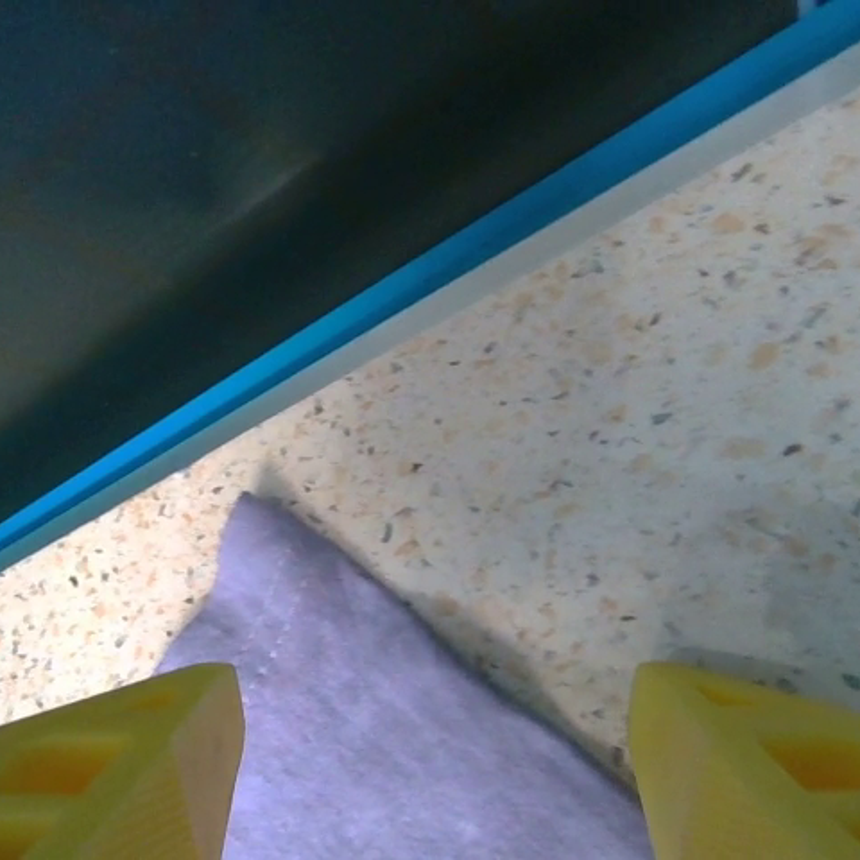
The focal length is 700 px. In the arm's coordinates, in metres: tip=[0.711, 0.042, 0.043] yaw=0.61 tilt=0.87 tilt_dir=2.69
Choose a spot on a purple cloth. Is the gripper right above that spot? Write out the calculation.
Purple cloth: at (387, 753)
Going straight down, the gripper lands at: (496, 687)
Gap right in the picture ≈ -0.020 m
Gap up in the picture ≈ -0.011 m
Picture right, in the arm's axes = (cos(yaw), sin(yaw)) = (cos(0.61), sin(0.61)) = (0.820, 0.573)
Picture up, in the arm's axes = (-sin(yaw), cos(yaw)) = (-0.573, 0.820)
Move = gap right · picture right + gap up · picture up = -0.020 · (0.820, 0.573) + (-0.011) · (-0.573, 0.820) = (-0.010, -0.020) m
Target = tip + move = (0.711, 0.042) + (-0.010, -0.020) = (0.701, 0.022) m
Length of the move = √((-0.010)² + (-0.020)²) = 0.022 m
Lined up (within 0.02 m)? 0.022 ≥ 0.02, so no
